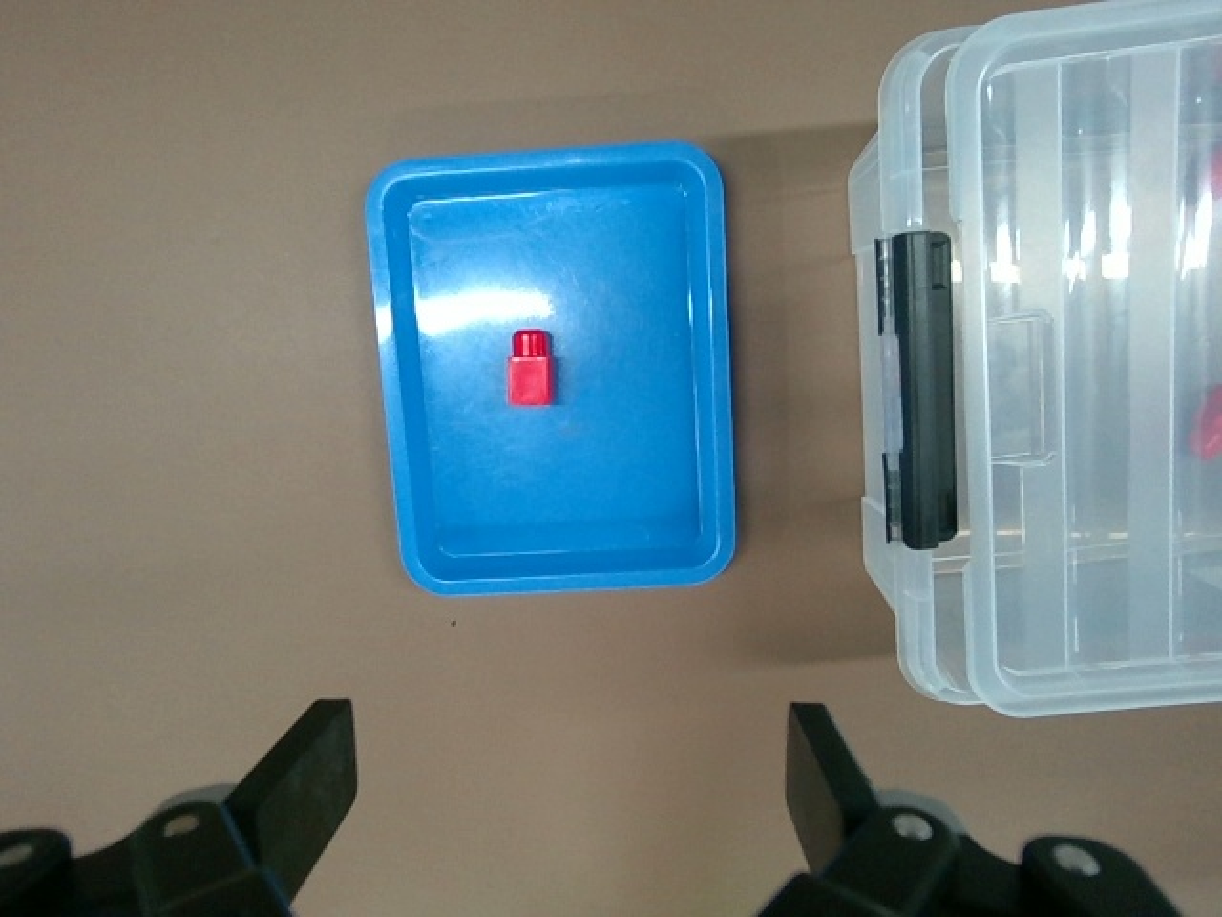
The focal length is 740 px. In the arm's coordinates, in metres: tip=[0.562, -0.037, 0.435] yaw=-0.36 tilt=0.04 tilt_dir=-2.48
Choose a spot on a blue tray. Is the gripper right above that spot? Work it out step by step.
Blue tray: pixel (600, 488)
Spot straight below the gripper: (616, 477)
Error right in the picture ≈ -0.014 m
Error up in the picture ≈ -0.009 m
Picture right, in the arm's axes = (cos(yaw), sin(yaw)) = (cos(-0.36), sin(-0.36)) = (0.936, -0.352)
Picture up, in the arm's axes = (-sin(yaw), cos(yaw)) = (0.352, 0.936)
Move = error right × picture right + error up × picture up = -0.014 × (0.936, -0.352) + (-0.009) × (0.352, 0.936) = (-0.016, -0.003) m
Target = tip + move = (0.562, -0.037) + (-0.016, -0.003) = (0.546, -0.040) m
Distance to move = √((-0.016)² + (-0.003)²) = 0.016 m
Lined up (within 0.02 m)? 0.016 < 0.02, so yes
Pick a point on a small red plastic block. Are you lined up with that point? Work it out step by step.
Small red plastic block: pixel (531, 344)
Spot straight below the gripper: (616, 477)
Error right in the picture ≈ -0.062 m
Error up in the picture ≈ 0.106 m
Picture right, in the arm's axes = (cos(yaw), sin(yaw)) = (cos(-0.36), sin(-0.36)) = (0.936, -0.352)
Picture up, in the arm's axes = (-sin(yaw), cos(yaw)) = (0.352, 0.936)
Move = error right × picture right + error up × picture up = -0.062 × (0.936, -0.352) + 0.106 × (0.352, 0.936) = (-0.021, 0.121) m
Target = tip + move = (0.562, -0.037) + (-0.021, 0.121) = (0.541, 0.084) m
Distance to move = √((-0.021)² + 0.121²) = 0.123 m
Lined up (within 0.02 m)? 0.123 ≥ 0.02, so no
